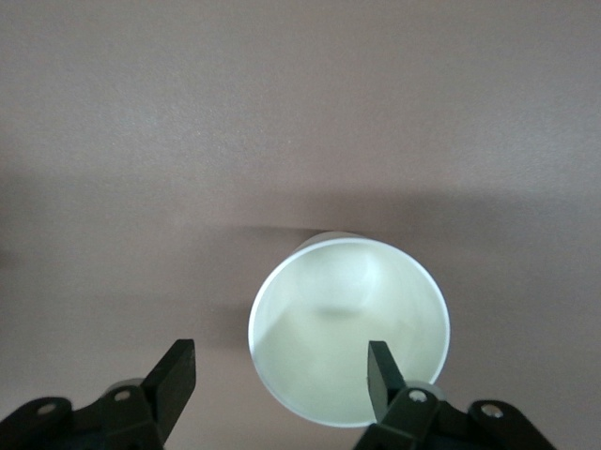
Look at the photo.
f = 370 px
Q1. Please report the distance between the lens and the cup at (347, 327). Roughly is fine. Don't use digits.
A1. Twenty-one centimetres

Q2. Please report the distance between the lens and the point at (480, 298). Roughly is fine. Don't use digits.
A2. Twenty-two centimetres

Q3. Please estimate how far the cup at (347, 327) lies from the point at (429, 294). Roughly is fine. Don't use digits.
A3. Seven centimetres

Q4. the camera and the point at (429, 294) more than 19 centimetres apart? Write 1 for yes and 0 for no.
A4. 0

